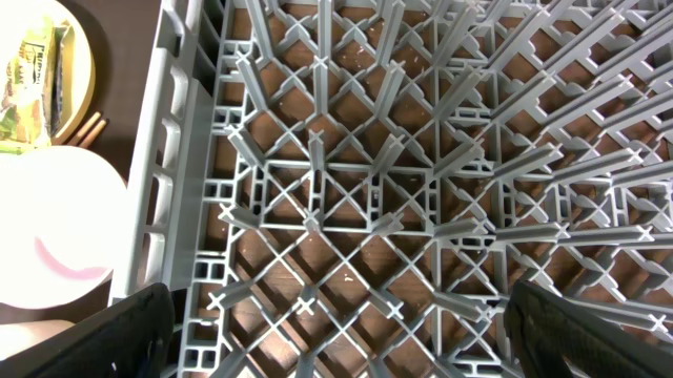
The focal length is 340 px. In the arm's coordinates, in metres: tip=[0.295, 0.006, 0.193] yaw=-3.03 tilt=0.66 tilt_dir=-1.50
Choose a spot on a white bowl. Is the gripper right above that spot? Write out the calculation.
White bowl: at (53, 231)
Where the gripper would land: (328, 283)
Gap right in the picture ≈ -0.233 m
Gap up in the picture ≈ 0.042 m
Picture right, in the arm's axes = (cos(yaw), sin(yaw)) = (cos(-3.03), sin(-3.03)) = (-0.994, -0.111)
Picture up, in the arm's axes = (-sin(yaw), cos(yaw)) = (0.111, -0.994)
Move = gap right · picture right + gap up · picture up = -0.233 · (-0.994, -0.111) + 0.042 · (0.111, -0.994) = (0.236, -0.016) m
Goal = tip + move = (0.295, 0.006) + (0.236, -0.016) = (0.531, -0.010) m
Distance to move = √(0.236² + (-0.016)²) = 0.237 m
Lined up (within 0.02 m)? 0.237 ≥ 0.02, so no
